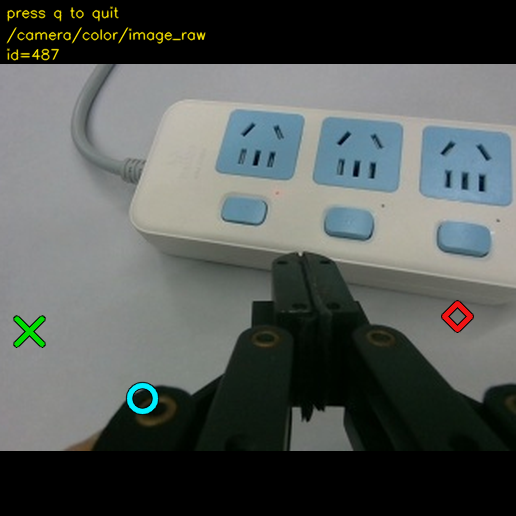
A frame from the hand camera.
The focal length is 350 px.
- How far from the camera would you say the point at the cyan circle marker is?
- 5.9 centimetres
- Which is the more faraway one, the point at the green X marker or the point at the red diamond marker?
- the point at the green X marker
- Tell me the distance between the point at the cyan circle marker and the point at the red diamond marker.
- 13.7 centimetres
